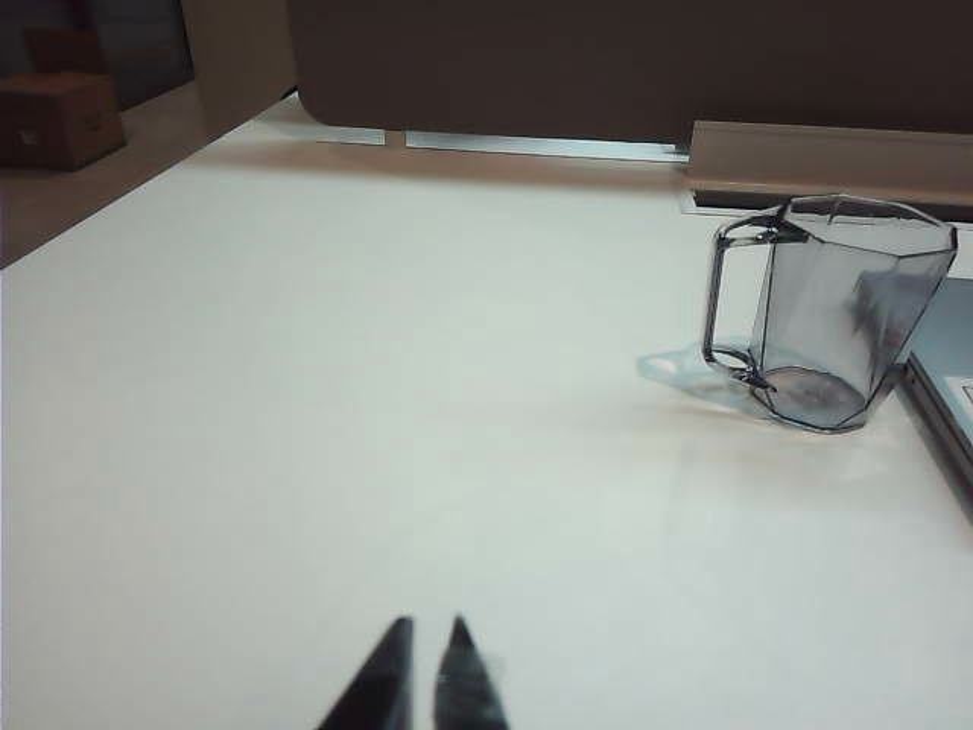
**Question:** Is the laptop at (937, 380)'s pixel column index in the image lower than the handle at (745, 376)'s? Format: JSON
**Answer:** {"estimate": "no"}

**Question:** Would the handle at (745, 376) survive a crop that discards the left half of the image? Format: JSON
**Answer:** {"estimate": "yes"}

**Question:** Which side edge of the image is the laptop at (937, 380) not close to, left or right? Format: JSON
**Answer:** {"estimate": "left"}

